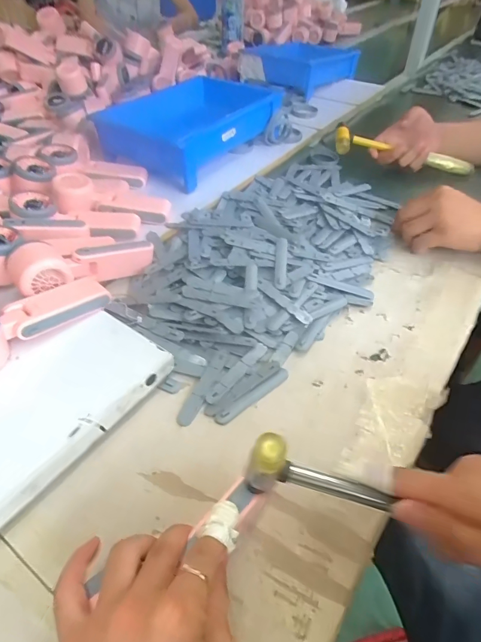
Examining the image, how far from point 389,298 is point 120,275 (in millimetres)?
349

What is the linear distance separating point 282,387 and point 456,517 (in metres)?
0.201

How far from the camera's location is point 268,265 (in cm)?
52.3

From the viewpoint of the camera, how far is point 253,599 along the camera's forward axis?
0.964 ft

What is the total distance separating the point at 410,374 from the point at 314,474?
0.206 m

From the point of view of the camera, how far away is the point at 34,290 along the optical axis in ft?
1.410

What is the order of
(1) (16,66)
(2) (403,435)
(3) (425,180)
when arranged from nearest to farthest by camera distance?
(2) (403,435) → (3) (425,180) → (1) (16,66)

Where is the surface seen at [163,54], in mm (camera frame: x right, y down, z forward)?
(-220, -760, 1137)

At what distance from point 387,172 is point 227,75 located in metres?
0.659

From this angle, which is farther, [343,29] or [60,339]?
[343,29]

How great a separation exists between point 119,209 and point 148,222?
4.3cm

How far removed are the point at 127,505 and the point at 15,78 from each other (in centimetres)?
106.5

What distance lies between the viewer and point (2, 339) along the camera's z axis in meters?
0.397

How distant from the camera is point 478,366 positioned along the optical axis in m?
1.132

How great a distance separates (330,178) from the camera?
2.391ft

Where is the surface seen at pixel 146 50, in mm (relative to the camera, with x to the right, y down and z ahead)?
(-238, -687, 1011)

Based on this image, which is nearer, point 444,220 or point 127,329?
point 127,329

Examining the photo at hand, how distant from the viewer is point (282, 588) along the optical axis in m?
0.300

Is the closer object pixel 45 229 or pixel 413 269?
pixel 45 229

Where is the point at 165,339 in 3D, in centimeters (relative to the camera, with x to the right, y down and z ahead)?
(-8.4, 2.0, 44.7)

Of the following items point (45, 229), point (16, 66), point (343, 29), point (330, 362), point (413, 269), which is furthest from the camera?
point (343, 29)

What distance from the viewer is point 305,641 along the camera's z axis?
0.278 metres

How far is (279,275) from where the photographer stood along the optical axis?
50.7 centimetres
